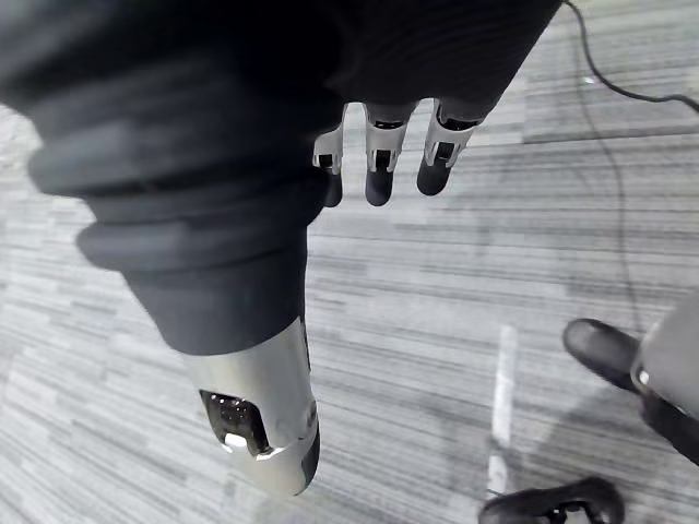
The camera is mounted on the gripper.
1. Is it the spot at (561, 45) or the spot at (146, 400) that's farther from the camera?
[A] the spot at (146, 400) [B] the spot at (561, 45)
[A]
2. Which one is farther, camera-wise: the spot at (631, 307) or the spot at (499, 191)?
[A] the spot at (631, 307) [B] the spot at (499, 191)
[B]
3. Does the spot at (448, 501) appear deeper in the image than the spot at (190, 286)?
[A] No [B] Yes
[B]
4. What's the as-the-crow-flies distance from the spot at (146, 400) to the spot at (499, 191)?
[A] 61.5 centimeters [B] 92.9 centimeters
[B]
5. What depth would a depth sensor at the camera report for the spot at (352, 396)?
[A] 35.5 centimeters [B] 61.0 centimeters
[B]
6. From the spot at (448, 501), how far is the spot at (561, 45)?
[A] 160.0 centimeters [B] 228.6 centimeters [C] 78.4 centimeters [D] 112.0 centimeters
[C]
